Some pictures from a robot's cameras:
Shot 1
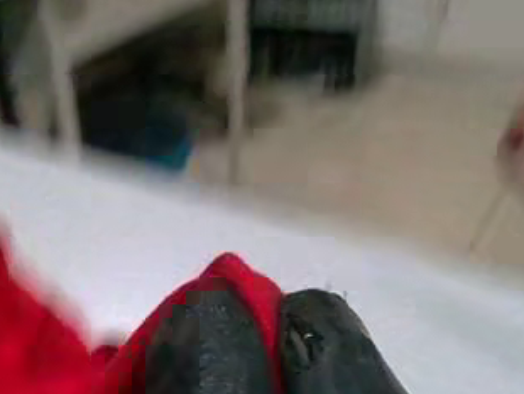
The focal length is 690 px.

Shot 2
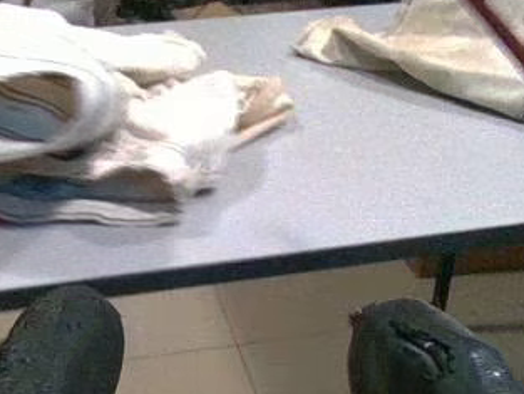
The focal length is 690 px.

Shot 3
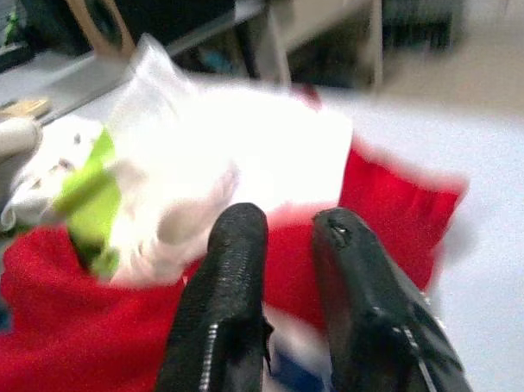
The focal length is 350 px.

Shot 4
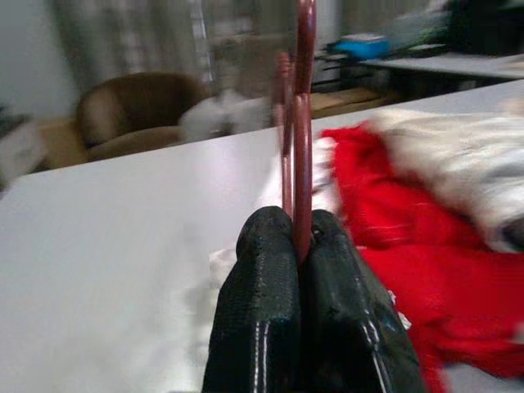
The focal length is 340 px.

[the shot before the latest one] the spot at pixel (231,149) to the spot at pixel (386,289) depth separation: 4.0 inches.
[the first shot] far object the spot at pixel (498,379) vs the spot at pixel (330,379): The spot at pixel (498,379).
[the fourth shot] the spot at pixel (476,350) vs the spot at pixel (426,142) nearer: The spot at pixel (476,350).
